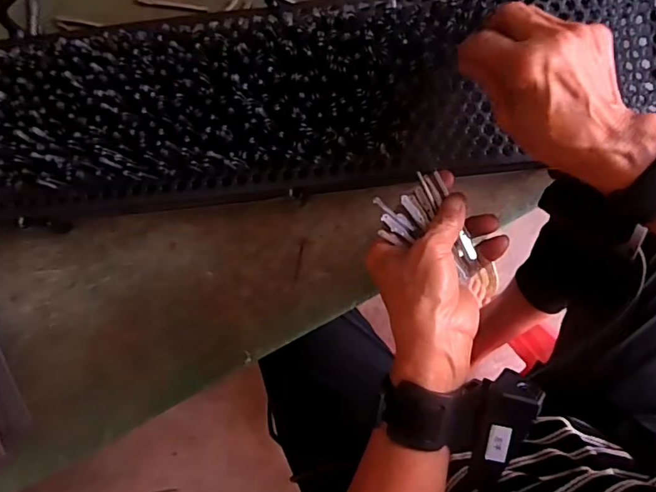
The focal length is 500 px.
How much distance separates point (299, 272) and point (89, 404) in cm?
21.2

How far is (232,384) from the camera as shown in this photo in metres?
1.01

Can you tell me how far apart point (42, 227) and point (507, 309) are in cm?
53.9

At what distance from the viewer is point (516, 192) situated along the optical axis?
0.42 metres

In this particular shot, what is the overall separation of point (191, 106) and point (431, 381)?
0.26 meters

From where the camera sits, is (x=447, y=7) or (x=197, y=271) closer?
(x=447, y=7)

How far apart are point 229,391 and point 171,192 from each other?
2.266 ft

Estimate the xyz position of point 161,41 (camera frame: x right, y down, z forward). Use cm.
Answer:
(-12.4, -15.5, 38.9)

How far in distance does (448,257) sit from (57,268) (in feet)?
1.19

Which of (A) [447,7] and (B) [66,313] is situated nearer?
(A) [447,7]

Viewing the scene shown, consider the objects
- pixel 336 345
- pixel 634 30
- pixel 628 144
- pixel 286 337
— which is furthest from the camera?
pixel 336 345

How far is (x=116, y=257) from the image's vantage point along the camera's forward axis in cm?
47.5

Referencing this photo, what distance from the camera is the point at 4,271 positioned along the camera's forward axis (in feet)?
1.60

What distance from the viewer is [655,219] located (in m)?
0.28

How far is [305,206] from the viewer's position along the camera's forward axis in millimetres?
449

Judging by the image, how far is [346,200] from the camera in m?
0.44

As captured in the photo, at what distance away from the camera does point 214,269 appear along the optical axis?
463mm

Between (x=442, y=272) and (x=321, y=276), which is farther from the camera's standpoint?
(x=321, y=276)

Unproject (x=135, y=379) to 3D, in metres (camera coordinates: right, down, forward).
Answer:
(-0.165, 0.115, 0.455)

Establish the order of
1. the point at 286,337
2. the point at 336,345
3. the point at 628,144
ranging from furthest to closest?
the point at 336,345
the point at 286,337
the point at 628,144

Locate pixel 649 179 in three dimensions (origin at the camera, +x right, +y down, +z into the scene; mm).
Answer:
(188, -39, 273)

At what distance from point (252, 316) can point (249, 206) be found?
0.317ft

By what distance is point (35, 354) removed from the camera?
0.47m
